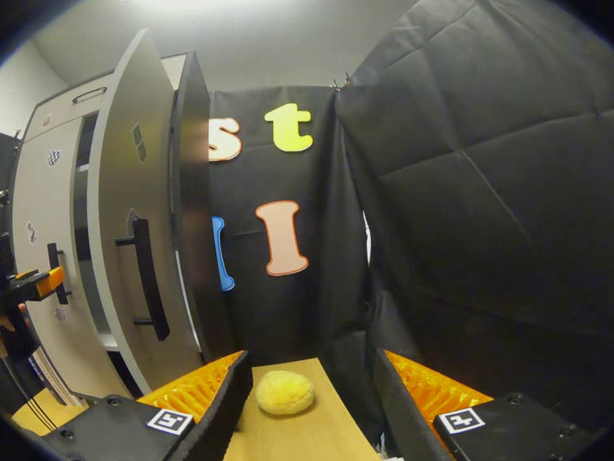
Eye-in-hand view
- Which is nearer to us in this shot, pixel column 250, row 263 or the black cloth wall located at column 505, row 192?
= black cloth wall located at column 505, row 192
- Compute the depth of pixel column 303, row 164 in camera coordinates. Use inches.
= 41.4
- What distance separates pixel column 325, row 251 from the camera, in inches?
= 40.6
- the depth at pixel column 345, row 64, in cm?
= 113.6
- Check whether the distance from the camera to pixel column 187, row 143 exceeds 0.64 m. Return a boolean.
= False
